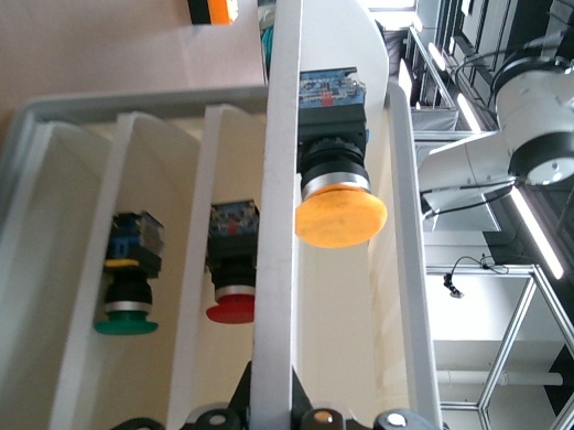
- the point at 250,120 camera range: 0.316 m.
- distance camera to the point at 46,324: 0.284 m.
- the point at 366,132 or the point at 71,250 farther away: The point at 71,250.
- the point at 71,250 to the point at 366,132 straight line: 0.221 m.
- farther from lens, the point at 118,124 or the point at 304,236: The point at 118,124.
- distance between the point at 250,120 and the point at 46,324: 0.197 m.
